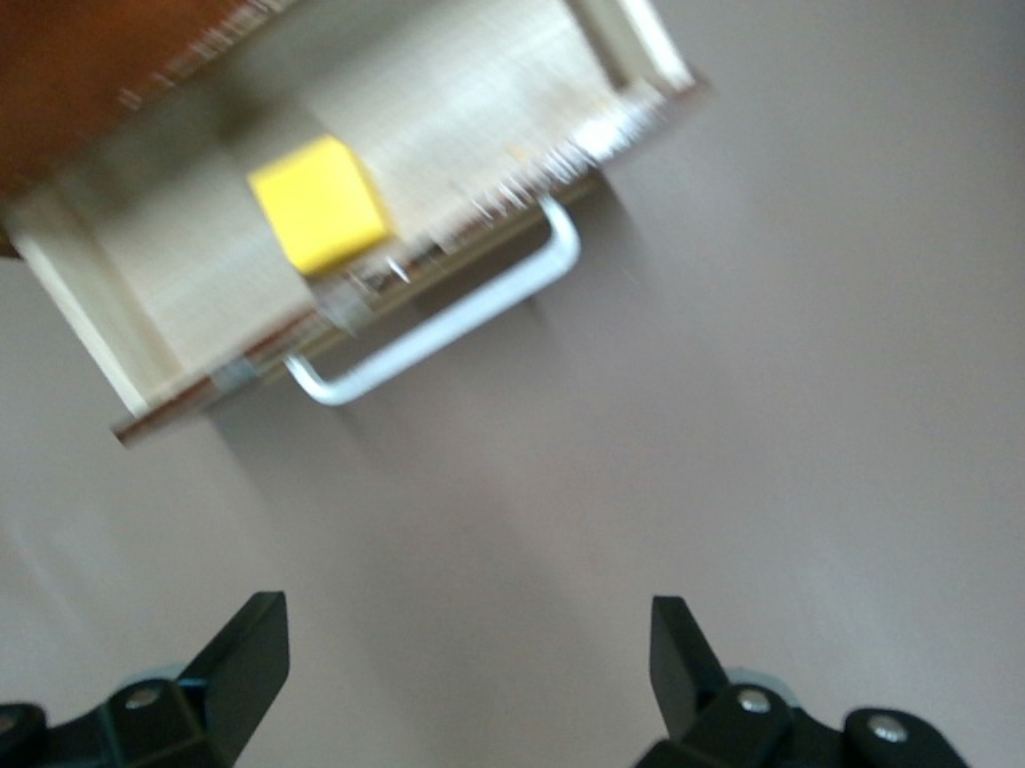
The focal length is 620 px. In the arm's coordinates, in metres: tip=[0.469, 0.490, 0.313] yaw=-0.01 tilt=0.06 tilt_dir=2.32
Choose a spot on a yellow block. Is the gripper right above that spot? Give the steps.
Yellow block: pixel (317, 199)
Going straight down, the gripper lands at: (515, 434)
Gap right in the image ≈ -0.088 m
Gap up in the image ≈ 0.143 m
Image right, in the arm's axes = (cos(yaw), sin(yaw)) = (cos(-0.01), sin(-0.01)) = (1.000, -0.010)
Image up, in the arm's axes = (-sin(yaw), cos(yaw)) = (0.010, 1.000)
Move = gap right · image right + gap up · image up = -0.088 · (1.000, -0.010) + 0.143 · (0.010, 1.000) = (-0.087, 0.144) m
New position = tip + move = (0.469, 0.490) + (-0.087, 0.144) = (0.382, 0.634) m
Distance to move = √((-0.087)² + 0.144²) = 0.168 m
Lined up (within 0.02 m)? 0.168 ≥ 0.02, so no
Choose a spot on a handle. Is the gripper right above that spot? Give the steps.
Handle: pixel (542, 268)
Going straight down, the gripper lands at: (515, 434)
Gap right in the image ≈ 0.021 m
Gap up in the image ≈ 0.109 m
Image right, in the arm's axes = (cos(yaw), sin(yaw)) = (cos(-0.01), sin(-0.01)) = (1.000, -0.010)
Image up, in the arm's axes = (-sin(yaw), cos(yaw)) = (0.010, 1.000)
Move = gap right · image right + gap up · image up = 0.021 · (1.000, -0.010) + 0.109 · (0.010, 1.000) = (0.022, 0.109) m
New position = tip + move = (0.469, 0.490) + (0.022, 0.109) = (0.491, 0.599) m
Distance to move = √(0.022² + 0.109²) = 0.111 m
Lined up (within 0.02 m)? 0.111 ≥ 0.02, so no
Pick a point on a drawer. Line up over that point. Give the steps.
Drawer: pixel (478, 108)
Going straight down, the gripper lands at: (515, 434)
Gap right in the image ≈ -0.013 m
Gap up in the image ≈ 0.201 m
Image right, in the arm's axes = (cos(yaw), sin(yaw)) = (cos(-0.01), sin(-0.01)) = (1.000, -0.010)
Image up, in the arm's axes = (-sin(yaw), cos(yaw)) = (0.010, 1.000)
Move = gap right · image right + gap up · image up = -0.013 · (1.000, -0.010) + 0.201 · (0.010, 1.000) = (-0.011, 0.201) m
New position = tip + move = (0.469, 0.490) + (-0.011, 0.201) = (0.458, 0.691) m
Distance to move = √((-0.011)² + 0.201²) = 0.201 m
Already lined up (within 0.02 m)? 0.201 ≥ 0.02, so no
